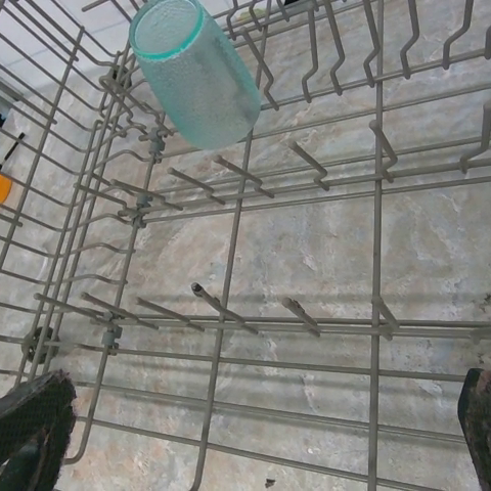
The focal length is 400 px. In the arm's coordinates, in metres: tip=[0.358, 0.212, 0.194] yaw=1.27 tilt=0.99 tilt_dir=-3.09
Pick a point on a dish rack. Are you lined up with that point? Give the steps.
Dish rack: at (110, 186)
Spot straight below the gripper: (403, 420)
Offset right in the image ≈ -0.265 m
Offset up in the image ≈ 0.234 m
Image right, in the arm's axes = (cos(yaw), sin(yaw)) = (cos(1.27), sin(1.27)) = (0.296, 0.955)
Image up, in the arm's axes = (-sin(yaw), cos(yaw)) = (-0.955, 0.296)
Move = offset right * image right + offset up * image up = -0.265 * (0.296, 0.955) + 0.234 * (-0.955, 0.296) = (-0.302, -0.184) m
New position = tip + move = (0.358, 0.212) + (-0.302, -0.184) = (0.056, 0.028) m
Length of the move = sqrt((-0.302)^2 + (-0.184)^2) = 0.354 m
Lined up (within 0.02 m)? 0.354 >= 0.02, so no
